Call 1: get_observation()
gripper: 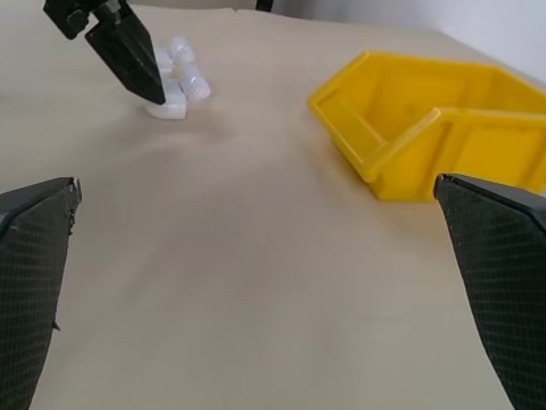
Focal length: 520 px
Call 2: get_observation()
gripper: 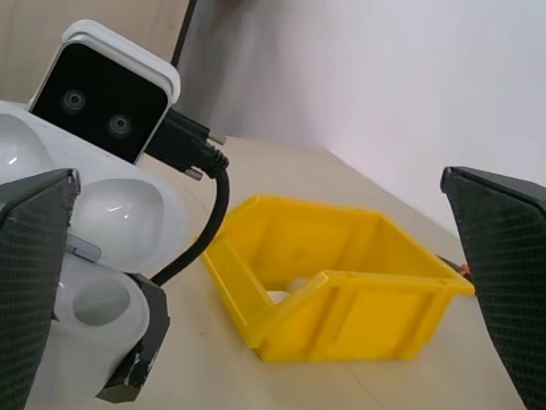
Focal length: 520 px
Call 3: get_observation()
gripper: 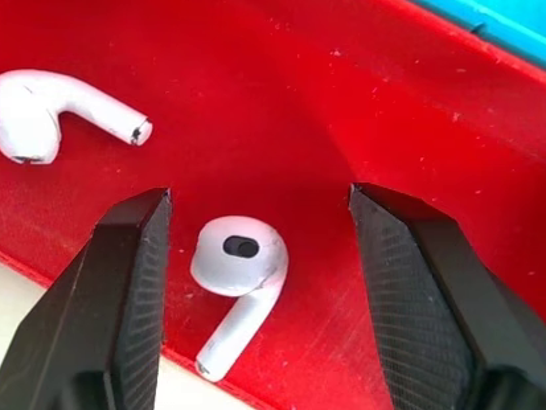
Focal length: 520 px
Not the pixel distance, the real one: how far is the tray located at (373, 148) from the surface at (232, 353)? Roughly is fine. 5 cm
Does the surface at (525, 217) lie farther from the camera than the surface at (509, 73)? yes
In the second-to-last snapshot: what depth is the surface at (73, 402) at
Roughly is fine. 11 cm
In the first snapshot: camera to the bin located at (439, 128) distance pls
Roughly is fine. 34 cm
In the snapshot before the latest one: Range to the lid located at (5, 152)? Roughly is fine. 11 cm
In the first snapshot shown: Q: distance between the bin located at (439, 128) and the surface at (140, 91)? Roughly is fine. 22 cm
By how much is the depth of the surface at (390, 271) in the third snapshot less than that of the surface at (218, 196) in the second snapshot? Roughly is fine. 13 cm
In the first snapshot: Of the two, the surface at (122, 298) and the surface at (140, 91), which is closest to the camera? the surface at (122, 298)
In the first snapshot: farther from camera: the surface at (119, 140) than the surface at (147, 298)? yes
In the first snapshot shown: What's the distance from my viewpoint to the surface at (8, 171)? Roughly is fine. 31 cm
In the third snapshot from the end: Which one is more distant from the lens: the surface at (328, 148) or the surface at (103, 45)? the surface at (328, 148)
